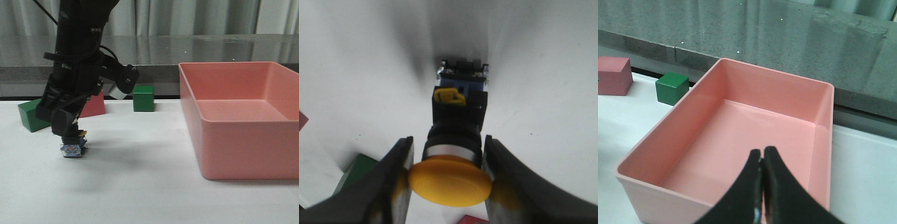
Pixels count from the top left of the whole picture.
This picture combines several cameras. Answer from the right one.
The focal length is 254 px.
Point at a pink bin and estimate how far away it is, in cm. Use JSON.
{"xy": [659, 196], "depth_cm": 27.7}
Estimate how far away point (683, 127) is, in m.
0.414
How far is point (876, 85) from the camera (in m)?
0.542
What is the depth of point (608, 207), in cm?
35.0
